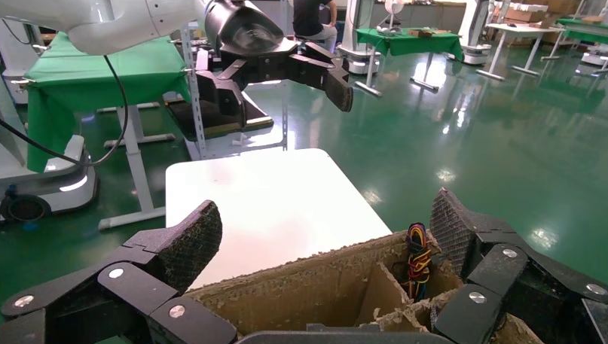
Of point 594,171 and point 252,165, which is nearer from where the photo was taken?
point 252,165

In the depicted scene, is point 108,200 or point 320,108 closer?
point 108,200

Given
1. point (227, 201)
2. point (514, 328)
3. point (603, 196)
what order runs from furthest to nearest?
point (603, 196)
point (227, 201)
point (514, 328)

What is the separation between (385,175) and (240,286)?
215.3 cm

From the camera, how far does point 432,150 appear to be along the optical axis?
2761 millimetres

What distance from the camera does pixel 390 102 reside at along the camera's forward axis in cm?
365.1

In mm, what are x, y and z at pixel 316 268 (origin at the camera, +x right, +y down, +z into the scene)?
(17, 128, 434)

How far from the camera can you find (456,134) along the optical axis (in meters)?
3.048

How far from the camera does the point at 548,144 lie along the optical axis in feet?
9.743

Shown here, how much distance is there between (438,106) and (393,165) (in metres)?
1.451

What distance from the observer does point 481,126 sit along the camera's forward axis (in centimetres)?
321.7

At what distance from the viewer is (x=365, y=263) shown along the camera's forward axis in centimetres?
46.9

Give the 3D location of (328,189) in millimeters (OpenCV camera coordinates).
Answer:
(76, 54, 1012)

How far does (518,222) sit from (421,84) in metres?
2.550

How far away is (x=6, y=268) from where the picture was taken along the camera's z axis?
4.933 feet

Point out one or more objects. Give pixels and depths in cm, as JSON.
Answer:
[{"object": "white tabletop", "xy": [259, 202], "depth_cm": 95.3}]

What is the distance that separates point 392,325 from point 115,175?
2221 millimetres

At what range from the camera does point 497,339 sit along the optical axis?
1.257 ft
